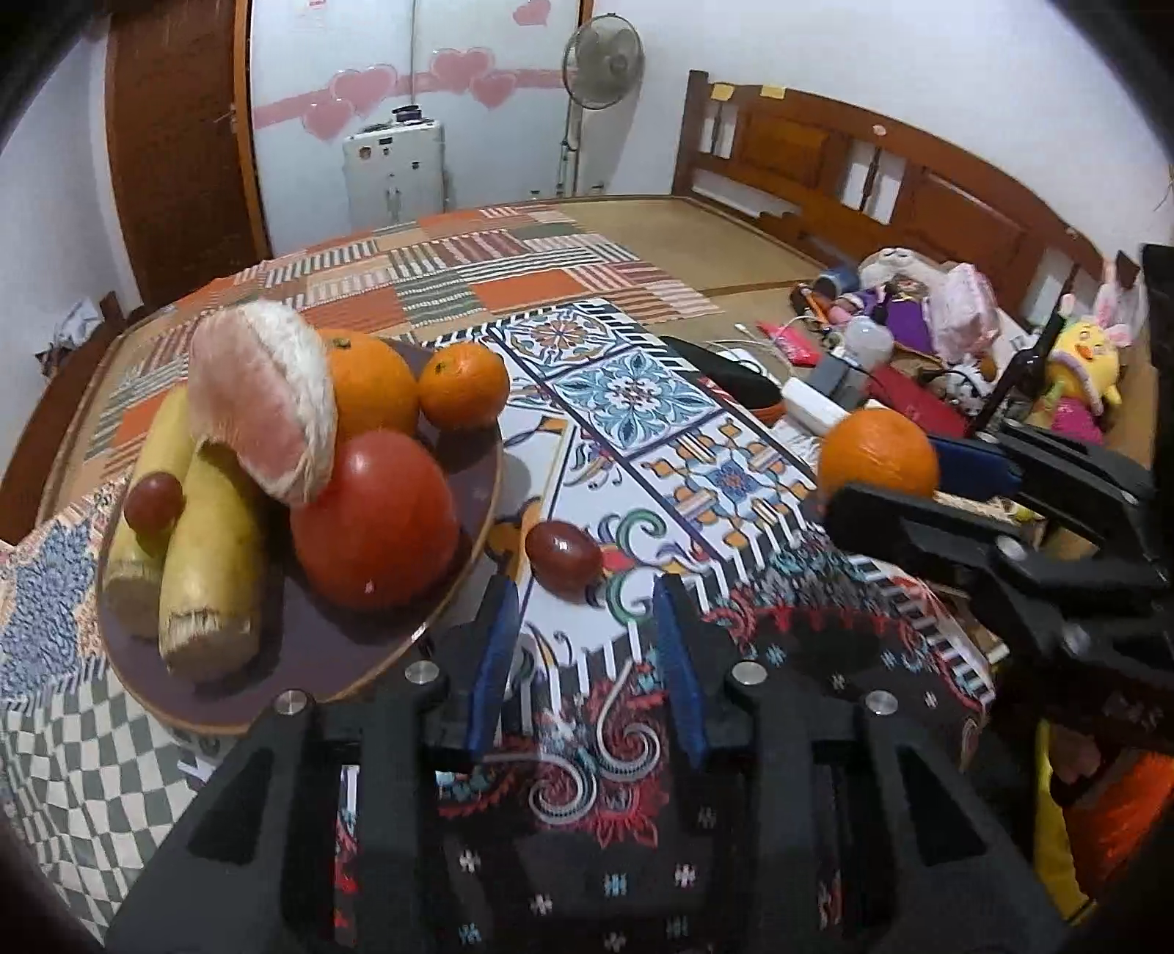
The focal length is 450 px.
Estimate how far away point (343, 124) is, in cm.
120.9
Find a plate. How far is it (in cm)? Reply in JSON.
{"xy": [308, 646], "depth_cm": 11.1}
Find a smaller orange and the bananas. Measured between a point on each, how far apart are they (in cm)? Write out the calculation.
Smaller orange: at (464, 385), depth ≈ 14.6 cm
Bananas: at (216, 557), depth ≈ 9.6 cm
Difference across the image ≈ 8.6 cm
Depth difference = 14.6 − 9.6 = 5.0 cm
Straight-line distance = √(difference across the image² + depth difference²) = √(8.6² + 5.0²) = 9.9 cm
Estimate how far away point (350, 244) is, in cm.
90.8
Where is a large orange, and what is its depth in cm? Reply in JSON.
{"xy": [370, 381], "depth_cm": 12.8}
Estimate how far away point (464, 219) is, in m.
1.034
